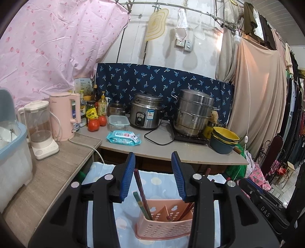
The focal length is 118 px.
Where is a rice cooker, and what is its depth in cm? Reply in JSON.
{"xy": [146, 113], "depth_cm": 85.9}
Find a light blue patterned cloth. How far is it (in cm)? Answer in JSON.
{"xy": [156, 181], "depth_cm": 46.4}
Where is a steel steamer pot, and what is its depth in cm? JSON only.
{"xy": [193, 112], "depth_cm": 77.1}
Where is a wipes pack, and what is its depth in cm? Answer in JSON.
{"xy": [123, 137], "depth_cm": 66.2}
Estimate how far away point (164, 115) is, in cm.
120.0
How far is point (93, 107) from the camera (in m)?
0.886
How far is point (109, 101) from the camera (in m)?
1.138
